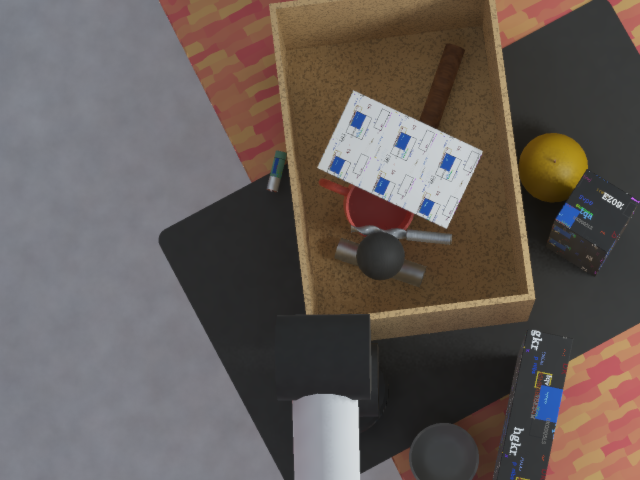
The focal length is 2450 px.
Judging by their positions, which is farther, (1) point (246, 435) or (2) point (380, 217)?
(1) point (246, 435)

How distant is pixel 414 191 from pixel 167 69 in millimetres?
969

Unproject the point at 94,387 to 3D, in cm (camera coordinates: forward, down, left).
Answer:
(365.8, 22.0, 33.6)

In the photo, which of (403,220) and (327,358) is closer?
(327,358)

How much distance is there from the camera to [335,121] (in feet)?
9.97

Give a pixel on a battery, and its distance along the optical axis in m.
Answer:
[276,171], 3.021 m

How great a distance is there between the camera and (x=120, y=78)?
372.5 cm

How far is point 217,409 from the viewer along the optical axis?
11.958ft

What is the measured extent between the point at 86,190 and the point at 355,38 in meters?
0.80

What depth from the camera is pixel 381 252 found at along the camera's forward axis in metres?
2.84

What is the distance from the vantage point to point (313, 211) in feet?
9.92

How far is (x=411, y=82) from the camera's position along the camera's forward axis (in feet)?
9.98

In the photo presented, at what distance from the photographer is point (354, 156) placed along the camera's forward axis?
2.84 m

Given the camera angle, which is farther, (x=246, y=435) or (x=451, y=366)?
(x=246, y=435)

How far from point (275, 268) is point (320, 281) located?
0.191 ft

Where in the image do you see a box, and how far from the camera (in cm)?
(400,159), 284.0 cm

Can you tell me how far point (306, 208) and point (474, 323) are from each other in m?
0.26

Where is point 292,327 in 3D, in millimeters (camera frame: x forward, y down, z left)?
(2415, 86, 27)

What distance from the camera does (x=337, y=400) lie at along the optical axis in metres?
2.42
